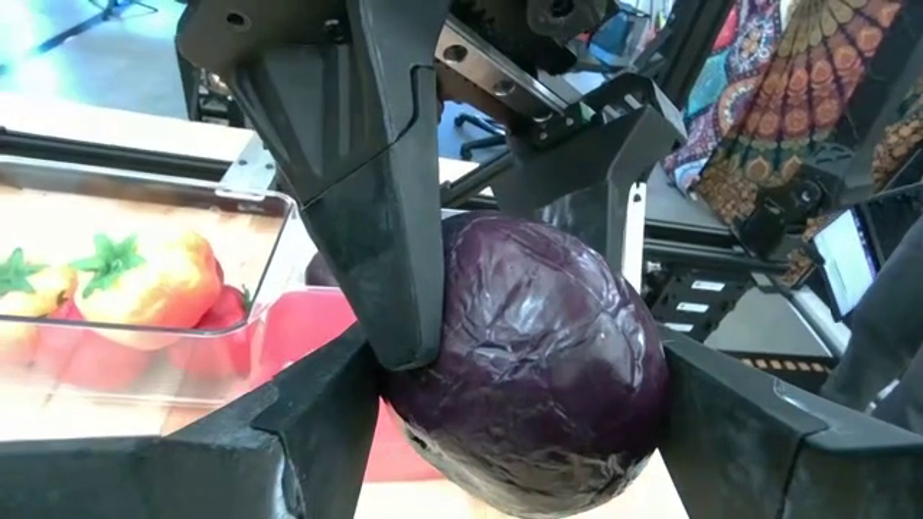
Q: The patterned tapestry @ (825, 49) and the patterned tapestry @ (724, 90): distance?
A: ~0.516m
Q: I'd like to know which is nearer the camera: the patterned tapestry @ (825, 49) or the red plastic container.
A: the red plastic container
